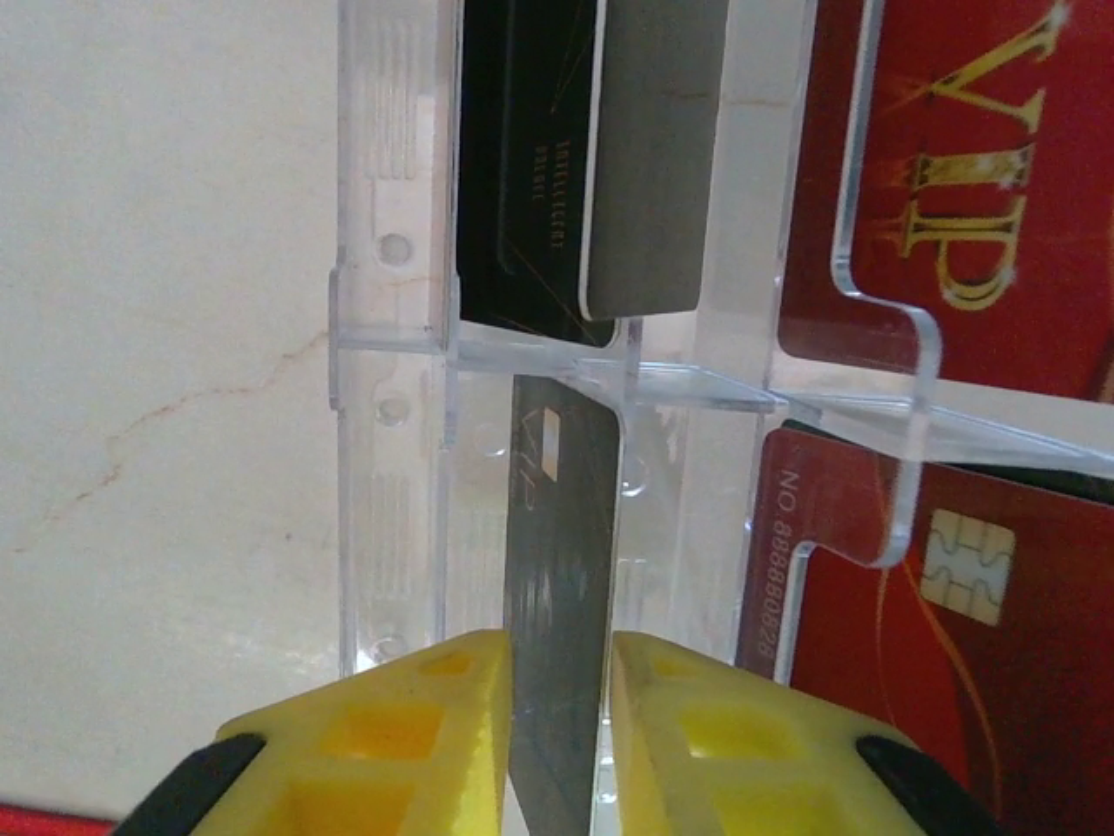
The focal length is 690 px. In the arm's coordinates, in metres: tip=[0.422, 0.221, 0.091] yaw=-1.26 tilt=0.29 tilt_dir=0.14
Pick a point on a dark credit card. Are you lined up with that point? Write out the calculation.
Dark credit card: pixel (528, 74)
Going straight down, the gripper lands at: (562, 655)
Error right in the picture ~ -0.004 m
Error up in the picture ~ 0.081 m
Picture right, in the arm's axes = (cos(yaw), sin(yaw)) = (cos(-1.26), sin(-1.26)) = (0.306, -0.952)
Picture up, in the arm's axes = (-sin(yaw), cos(yaw)) = (0.952, 0.306)
Move = error right * picture right + error up * picture up = -0.004 * (0.306, -0.952) + 0.081 * (0.952, 0.306) = (0.076, 0.029) m
Target = tip + move = (0.422, 0.221) + (0.076, 0.029) = (0.498, 0.250) m
Distance to move = sqrt(0.076**2 + 0.029**2) = 0.081 m
Lined up (within 0.02 m)? 0.081 >= 0.02, so no
